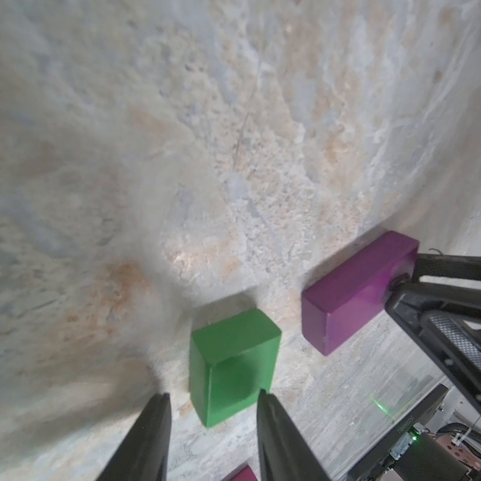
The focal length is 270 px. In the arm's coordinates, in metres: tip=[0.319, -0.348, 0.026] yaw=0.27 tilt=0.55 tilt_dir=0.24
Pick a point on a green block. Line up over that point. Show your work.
Green block: at (233, 343)
Going straight down, the gripper lands at: (215, 403)
Error right in the picture ≈ 0.007 m
Error up in the picture ≈ 0.024 m
Picture right, in the arm's axes = (cos(yaw), sin(yaw)) = (cos(0.27), sin(0.27)) = (0.964, 0.267)
Picture up, in the arm's axes = (-sin(yaw), cos(yaw)) = (-0.267, 0.964)
Move = error right × picture right + error up × picture up = 0.007 × (0.964, 0.267) + 0.024 × (-0.267, 0.964) = (0.000, 0.025) m
Goal = tip + move = (0.319, -0.348) + (0.000, 0.025) = (0.319, -0.323) m
Length of the move = √(0.000² + 0.025²) = 0.025 m
Lined up already (within 0.02 m)? 0.025 ≥ 0.02, so no
